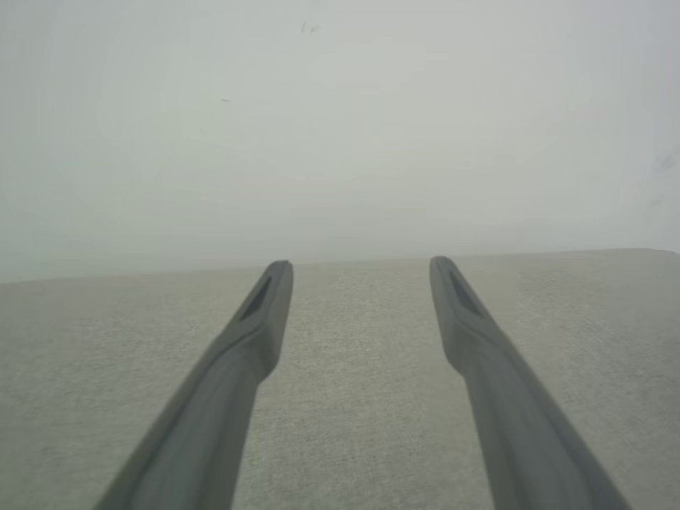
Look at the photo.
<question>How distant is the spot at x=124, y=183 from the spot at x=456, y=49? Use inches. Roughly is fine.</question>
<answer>About 19 inches apart.</answer>
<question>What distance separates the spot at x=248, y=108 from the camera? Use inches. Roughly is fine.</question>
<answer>18 inches.</answer>
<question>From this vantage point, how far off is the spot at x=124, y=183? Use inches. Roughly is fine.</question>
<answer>I'd say 19 inches.</answer>
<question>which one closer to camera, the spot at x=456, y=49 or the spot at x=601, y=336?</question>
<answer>The spot at x=601, y=336, by the look of it.</answer>
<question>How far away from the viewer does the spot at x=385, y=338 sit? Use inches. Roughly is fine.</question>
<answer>Somewhere near 12 inches.</answer>
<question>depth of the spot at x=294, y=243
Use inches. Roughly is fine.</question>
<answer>Maybe 22 inches.</answer>
